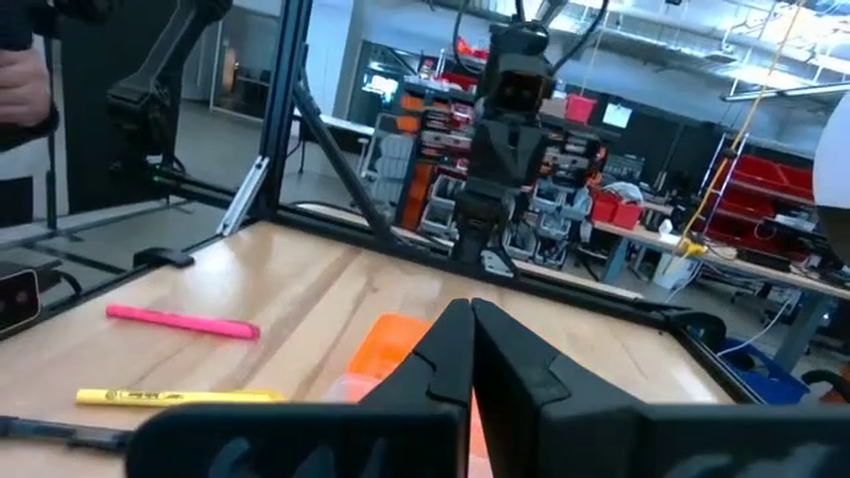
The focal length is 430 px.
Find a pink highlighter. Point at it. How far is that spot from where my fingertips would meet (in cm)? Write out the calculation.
Where the fingertips would meet: at (469, 314), depth ≈ 10.9 cm
Pink highlighter: at (234, 329), depth ≈ 40.5 cm
Ahead = object depth - fingertip depth = 40.5 - 10.9 = 29.6 cm
Right of the fingertips ≈ -19.4 cm
Down from the fingertips ≈ 6.6 cm
Distance = sqrt(ahead^2 + right^2 + down^2) = sqrt(29.6^2 + (-19.4)^2 + 6.6^2) = 36.0 cm
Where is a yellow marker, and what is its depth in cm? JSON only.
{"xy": [89, 396], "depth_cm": 29.3}
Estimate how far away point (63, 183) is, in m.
2.208
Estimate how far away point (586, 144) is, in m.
2.148
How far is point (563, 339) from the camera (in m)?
0.584
